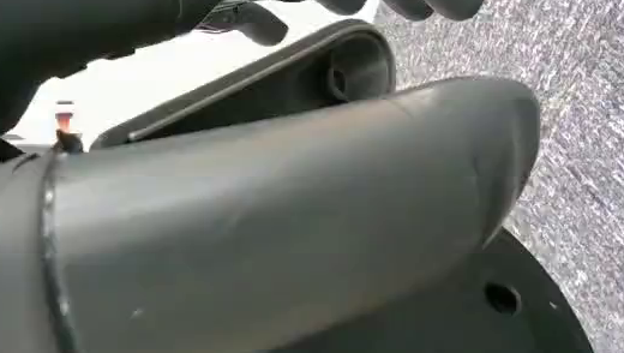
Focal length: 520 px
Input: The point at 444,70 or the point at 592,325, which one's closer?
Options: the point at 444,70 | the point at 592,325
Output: the point at 592,325
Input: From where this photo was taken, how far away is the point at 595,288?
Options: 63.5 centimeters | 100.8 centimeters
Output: 63.5 centimeters
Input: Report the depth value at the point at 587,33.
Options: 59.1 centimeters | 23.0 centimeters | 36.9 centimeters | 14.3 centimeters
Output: 59.1 centimeters
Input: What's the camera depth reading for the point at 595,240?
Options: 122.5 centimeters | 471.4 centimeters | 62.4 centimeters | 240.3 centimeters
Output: 62.4 centimeters
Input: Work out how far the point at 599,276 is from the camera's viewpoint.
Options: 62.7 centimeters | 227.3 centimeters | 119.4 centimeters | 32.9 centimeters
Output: 62.7 centimeters
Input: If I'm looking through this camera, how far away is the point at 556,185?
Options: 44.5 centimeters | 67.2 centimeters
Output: 67.2 centimeters
